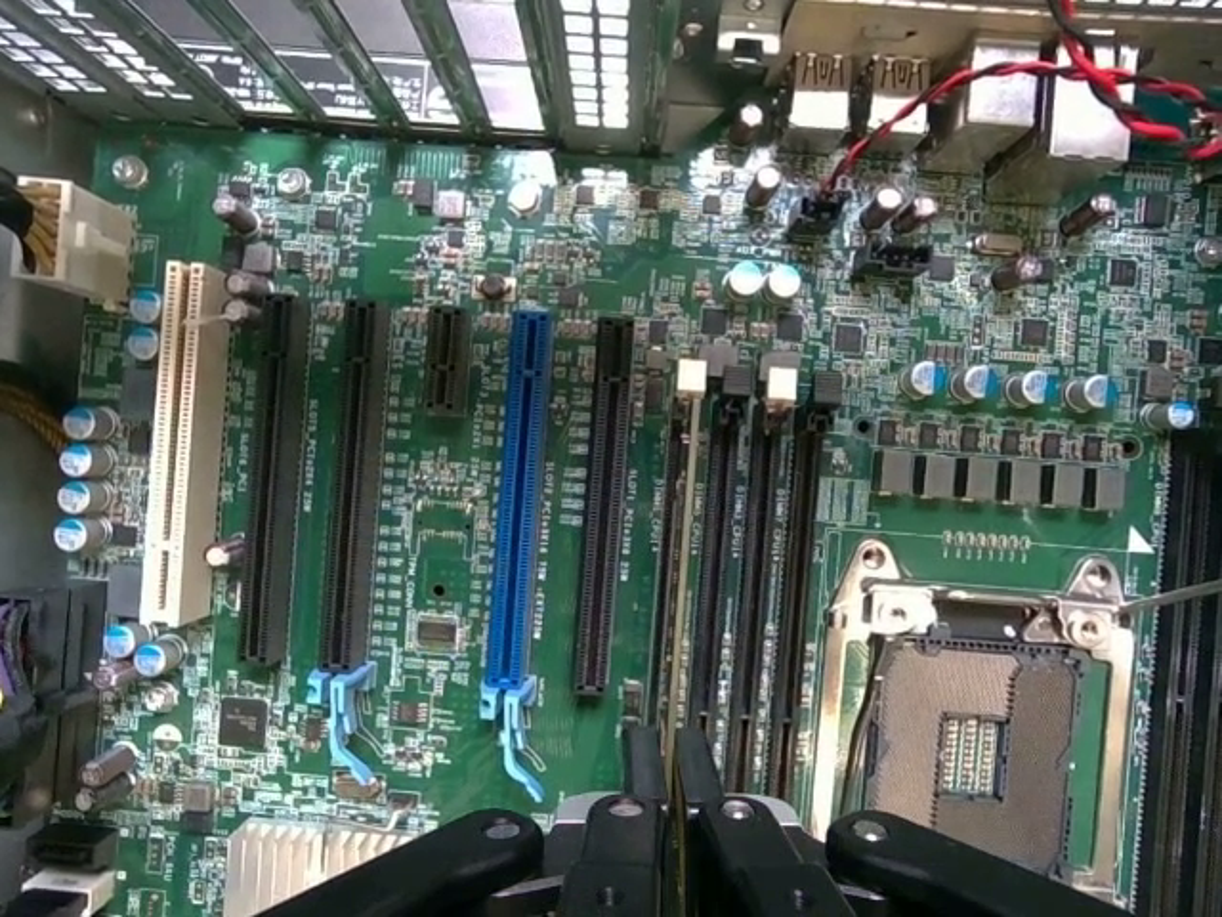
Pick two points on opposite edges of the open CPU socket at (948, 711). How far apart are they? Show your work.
Physical size ~ 7.7 cm
Edge pixels: (821, 703), (1127, 724)
Size in pixels = sqrt((1127 - 821)**2 + (724 - 703)**2) = 307 px
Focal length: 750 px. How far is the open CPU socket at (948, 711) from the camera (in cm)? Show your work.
Distance = focal length * physical size / size in pixels = 750 * 7.7 / 307 = 18.8 cm
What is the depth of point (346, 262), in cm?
19.0
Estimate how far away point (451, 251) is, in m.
0.190
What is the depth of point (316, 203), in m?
0.190
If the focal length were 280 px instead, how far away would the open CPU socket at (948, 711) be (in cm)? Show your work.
Distance = focal length * physical size / size in pixels = 280 * 7.7 / 307 = 7.0 cm
